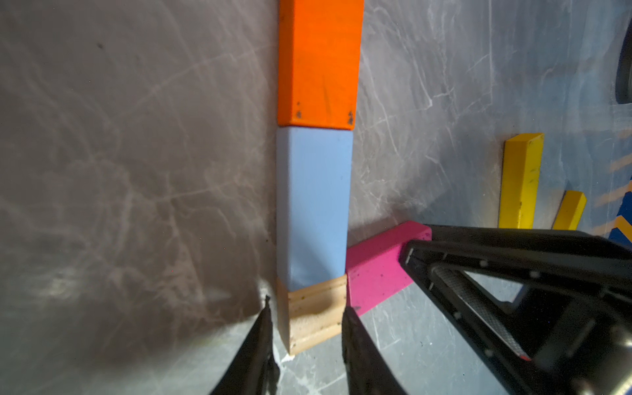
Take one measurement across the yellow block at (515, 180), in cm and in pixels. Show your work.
Physical span ≈ 3.0 cm
Edges: (502, 179), (538, 182)
Span in pixels = √((538 − 502)² + (182 − 179)²) = 36 px
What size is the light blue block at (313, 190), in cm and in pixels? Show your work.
Physical span ≈ 6.0 cm
Edges: (312, 284), (315, 128)
Span in pixels = √((315 − 312)² + (284 − 128)²) = 156 px
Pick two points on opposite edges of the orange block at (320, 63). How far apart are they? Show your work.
Physical span ≈ 3.0 cm
Edges: (278, 63), (358, 64)
Span in pixels = √((358 − 278)² + (64 − 63)²) = 80 px
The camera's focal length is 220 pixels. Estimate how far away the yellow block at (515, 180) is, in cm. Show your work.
Depth = focal length × physical span ÷ span in pixels = 220 × 3.0 ÷ 36 = 18.3 cm
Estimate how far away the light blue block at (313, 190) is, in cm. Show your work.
Depth = focal length × physical span ÷ span in pixels = 220 × 6.0 ÷ 156 = 8.5 cm
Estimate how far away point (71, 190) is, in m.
0.064
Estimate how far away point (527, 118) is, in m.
0.192
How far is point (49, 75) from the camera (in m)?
0.058
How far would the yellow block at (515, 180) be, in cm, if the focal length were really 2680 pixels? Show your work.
Depth = focal length × physical span ÷ span in pixels = 2680 × 3.0 ÷ 36 = 223.3 cm
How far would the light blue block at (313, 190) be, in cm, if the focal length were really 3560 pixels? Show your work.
Depth = focal length × physical span ÷ span in pixels = 3560 × 6.0 ÷ 156 = 136.9 cm
